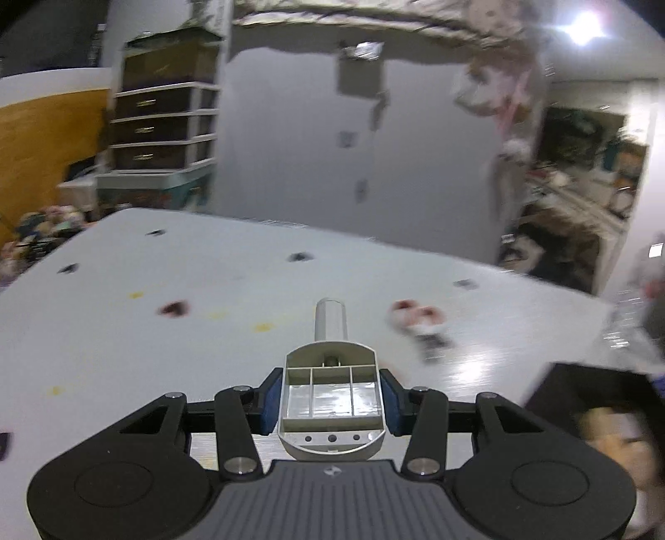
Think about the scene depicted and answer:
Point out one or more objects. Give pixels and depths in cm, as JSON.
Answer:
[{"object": "grey table", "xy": [166, 332], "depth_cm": 27.6}, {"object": "round stem", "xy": [331, 322], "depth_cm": 16.9}]

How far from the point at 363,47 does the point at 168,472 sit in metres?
1.08

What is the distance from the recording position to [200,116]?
78.8 centimetres

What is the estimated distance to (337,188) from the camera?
1032mm

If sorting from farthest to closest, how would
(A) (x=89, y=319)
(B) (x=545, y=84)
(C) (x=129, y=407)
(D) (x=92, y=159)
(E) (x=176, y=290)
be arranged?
(D) (x=92, y=159) > (B) (x=545, y=84) > (E) (x=176, y=290) > (A) (x=89, y=319) > (C) (x=129, y=407)

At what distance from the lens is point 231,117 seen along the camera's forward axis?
90.9 cm

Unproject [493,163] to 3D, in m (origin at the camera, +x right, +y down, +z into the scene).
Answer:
(0.566, -0.493, 0.901)

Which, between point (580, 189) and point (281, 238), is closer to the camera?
point (281, 238)

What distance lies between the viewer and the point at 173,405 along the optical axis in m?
0.08

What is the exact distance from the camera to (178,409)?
83mm

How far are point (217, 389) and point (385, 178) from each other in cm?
94.9

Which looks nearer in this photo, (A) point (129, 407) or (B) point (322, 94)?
(A) point (129, 407)

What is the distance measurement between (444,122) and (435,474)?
1.08m

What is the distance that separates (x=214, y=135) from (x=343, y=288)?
89.9cm

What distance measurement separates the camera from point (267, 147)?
969 mm

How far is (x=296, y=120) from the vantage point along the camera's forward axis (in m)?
0.91

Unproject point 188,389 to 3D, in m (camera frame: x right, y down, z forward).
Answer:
(-0.117, 0.070, 0.229)

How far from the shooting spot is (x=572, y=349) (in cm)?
35.6
